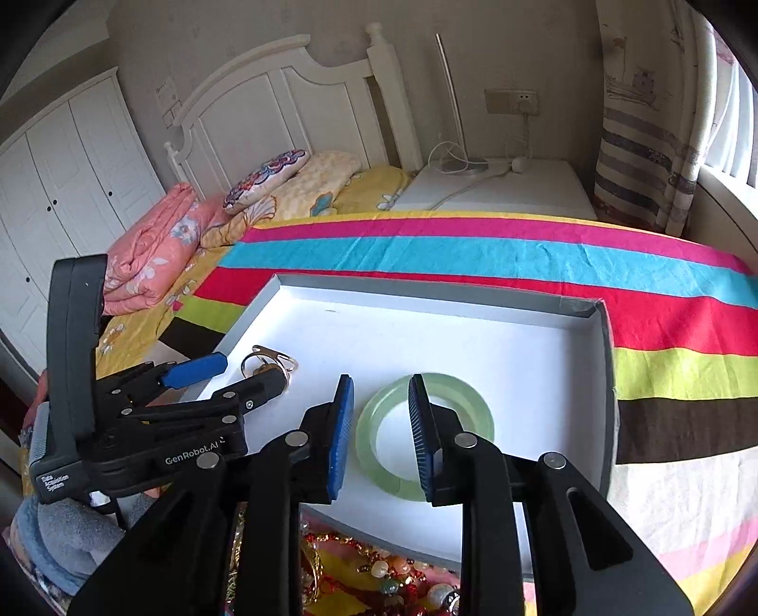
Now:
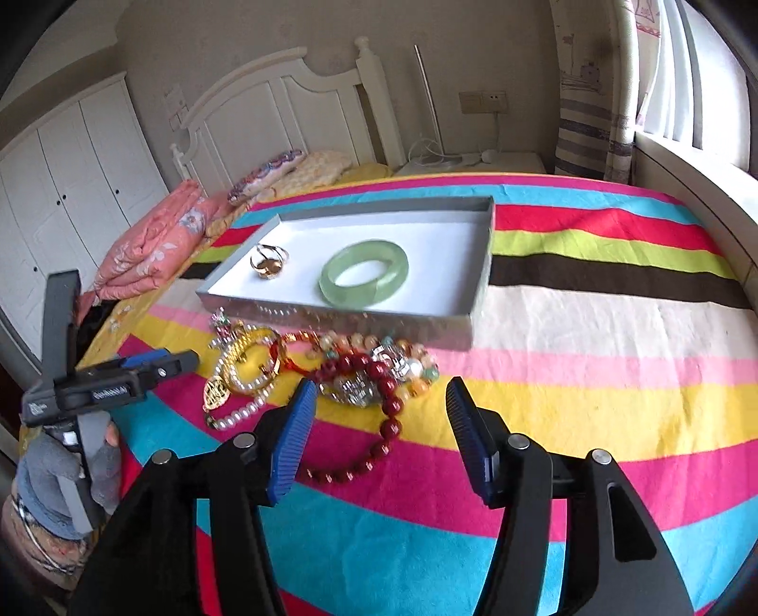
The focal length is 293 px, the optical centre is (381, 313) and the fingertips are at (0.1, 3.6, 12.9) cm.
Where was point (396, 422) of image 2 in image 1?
out of view
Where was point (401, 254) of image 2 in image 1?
[479, 403]
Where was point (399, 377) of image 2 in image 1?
out of view
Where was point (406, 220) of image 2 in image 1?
[469, 311]
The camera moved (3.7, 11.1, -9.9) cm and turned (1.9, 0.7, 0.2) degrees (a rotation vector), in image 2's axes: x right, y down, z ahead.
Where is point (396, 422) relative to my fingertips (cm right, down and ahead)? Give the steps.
In image 1: out of view, so can't triangulate
Depth ≈ 14.3 cm
Right of the camera ≈ 0.7 cm
Down from the camera ≈ 5.6 cm
Offset = (right, down, depth) − fingertips = (0.7, 5.6, 14.3) − (0.1, 3.6, 12.9) = (0.6, 2.0, 1.4) cm
Between the fingers? no
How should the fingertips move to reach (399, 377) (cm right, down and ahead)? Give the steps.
In image 1: out of view, so can't triangulate
Depth ≈ 16.5 cm
Right of the camera = (x − centre x) × depth / focal length = (399 − 381) × 16.5 / 293 = 1.0 cm
Down from the camera = (y − centre y) × depth / focal length = (377 − 313) × 16.5 / 293 = 3.6 cm
Offset = (right, down, depth) − fingertips = (1.0, 3.6, 16.5) − (0.1, 3.6, 12.9) = (0.9, 0.0, 3.6) cm
Between the fingers? no
